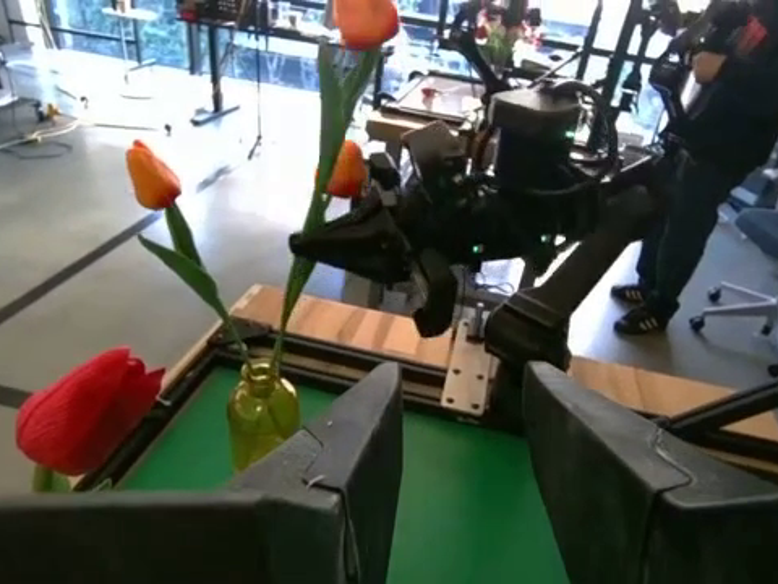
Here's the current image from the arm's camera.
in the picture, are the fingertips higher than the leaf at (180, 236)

no

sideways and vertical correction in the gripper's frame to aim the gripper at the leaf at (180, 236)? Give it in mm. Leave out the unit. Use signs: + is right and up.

[-178, -31]

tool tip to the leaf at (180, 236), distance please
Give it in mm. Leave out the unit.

323

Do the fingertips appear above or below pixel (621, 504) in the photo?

above

